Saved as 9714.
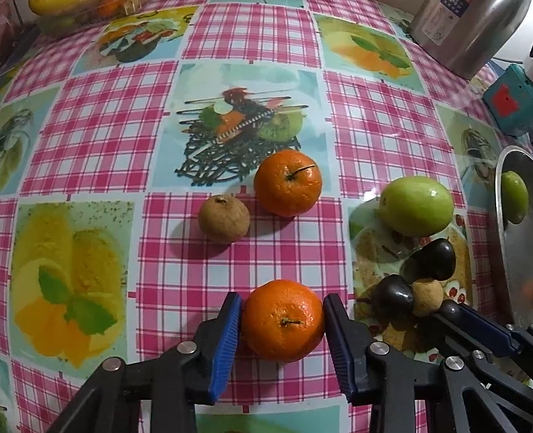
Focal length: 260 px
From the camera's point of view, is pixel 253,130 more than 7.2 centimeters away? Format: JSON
{"result": true}

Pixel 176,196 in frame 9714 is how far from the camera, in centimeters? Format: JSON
{"result_cm": 14.9}

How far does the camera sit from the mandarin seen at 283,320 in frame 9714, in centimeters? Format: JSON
{"result_cm": 10.0}

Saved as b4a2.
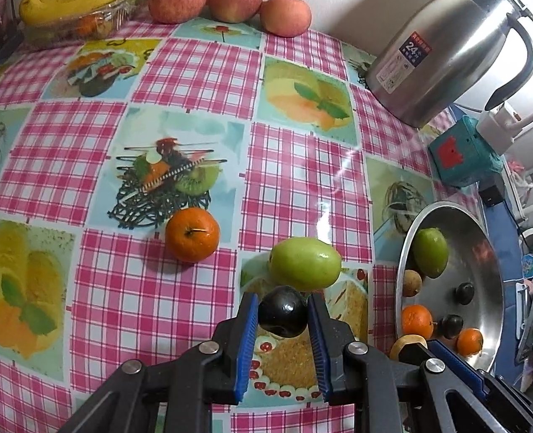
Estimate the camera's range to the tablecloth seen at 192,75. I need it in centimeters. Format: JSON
{"result_cm": 23.4}

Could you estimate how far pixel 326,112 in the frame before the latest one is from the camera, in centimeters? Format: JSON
{"result_cm": 18.1}

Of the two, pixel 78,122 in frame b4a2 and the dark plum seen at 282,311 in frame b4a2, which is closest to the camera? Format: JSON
{"result": "dark plum seen at 282,311 in frame b4a2"}

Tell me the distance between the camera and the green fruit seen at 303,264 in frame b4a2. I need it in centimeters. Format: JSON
{"result_cm": 16.5}

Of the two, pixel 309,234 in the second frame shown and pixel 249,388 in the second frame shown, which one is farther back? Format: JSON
{"result": "pixel 309,234 in the second frame shown"}

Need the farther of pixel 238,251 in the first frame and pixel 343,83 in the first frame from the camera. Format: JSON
{"result": "pixel 343,83 in the first frame"}

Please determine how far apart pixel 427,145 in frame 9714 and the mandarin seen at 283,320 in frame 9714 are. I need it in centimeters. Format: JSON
{"result_cm": 19.1}

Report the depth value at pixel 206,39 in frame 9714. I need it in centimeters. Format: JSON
{"result_cm": 19.4}

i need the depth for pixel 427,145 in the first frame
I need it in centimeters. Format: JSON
{"result_cm": 18.6}

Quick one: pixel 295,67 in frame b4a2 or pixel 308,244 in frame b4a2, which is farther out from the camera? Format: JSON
{"result": "pixel 295,67 in frame b4a2"}

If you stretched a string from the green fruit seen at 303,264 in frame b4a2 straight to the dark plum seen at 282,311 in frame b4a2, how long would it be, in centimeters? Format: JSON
{"result_cm": 5.2}

